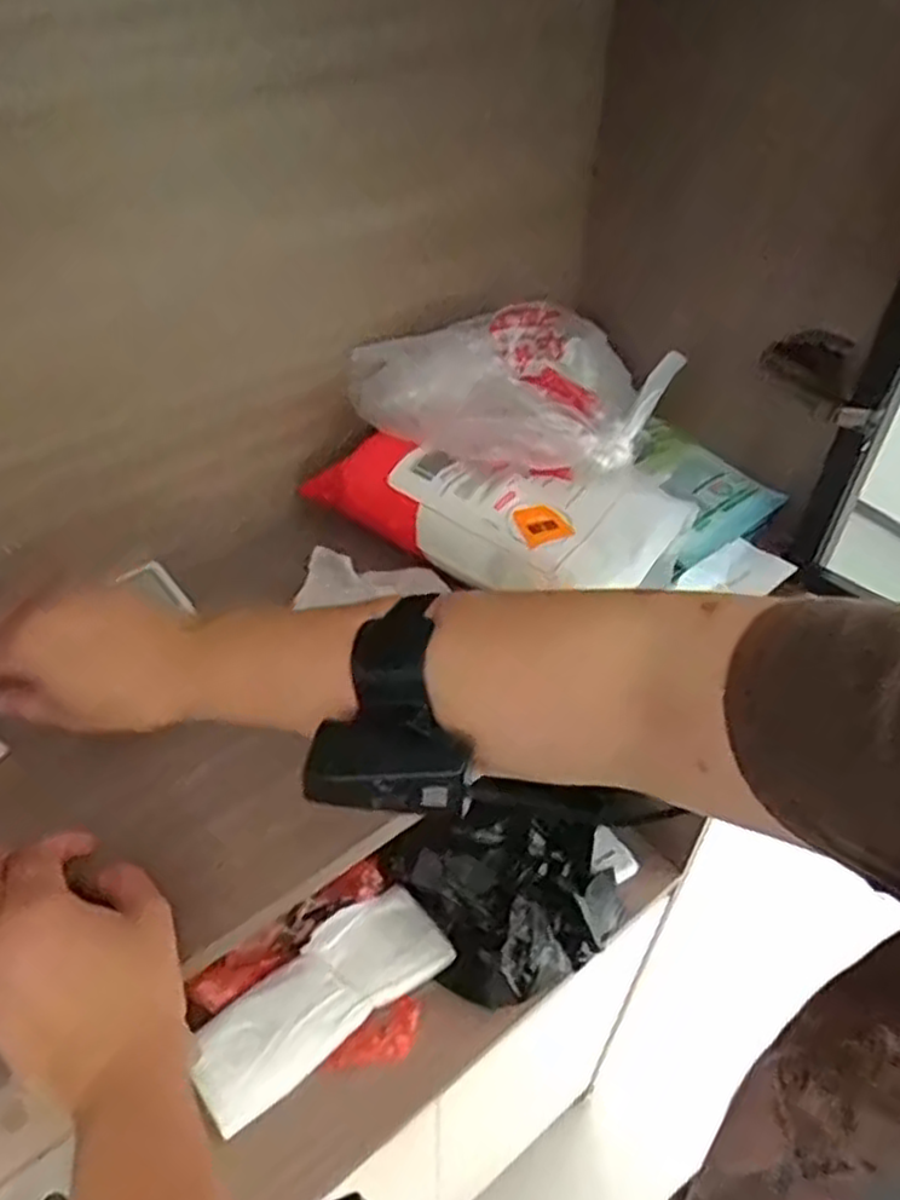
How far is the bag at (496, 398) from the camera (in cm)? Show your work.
Edge pixels: (352, 352), (633, 452)
True size ~ 20.9 cm
Apparent size = sqrt((633 - 352)**2 + (452 - 352)**2) = 298 px
Focal length ~ 850 px
Depth = focal length * true size / apparent size = 850 * 20.9 / 298 = 59.6 cm
